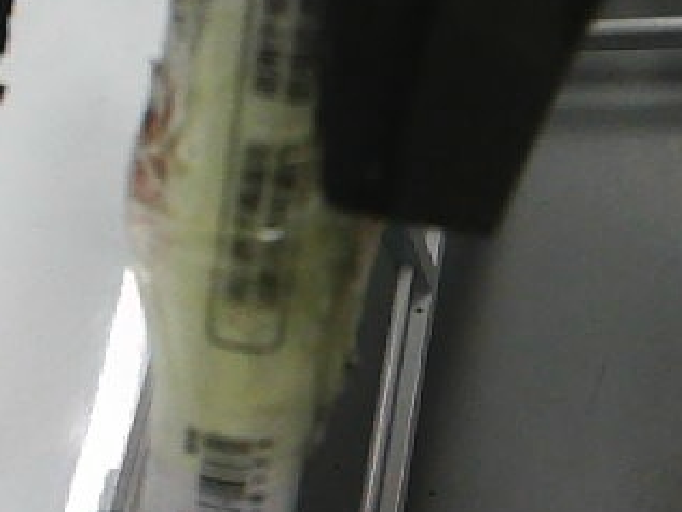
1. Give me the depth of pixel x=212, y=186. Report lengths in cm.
It's about 8.0 cm away.
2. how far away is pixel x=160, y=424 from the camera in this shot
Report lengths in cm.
Roughly 8.9 cm from the viewpoint.
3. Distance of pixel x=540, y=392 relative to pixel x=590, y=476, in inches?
3.8 in
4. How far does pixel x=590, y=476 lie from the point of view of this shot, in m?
Approximately 1.059 m.
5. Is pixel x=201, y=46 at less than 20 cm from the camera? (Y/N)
Y
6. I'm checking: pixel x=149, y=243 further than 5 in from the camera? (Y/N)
N
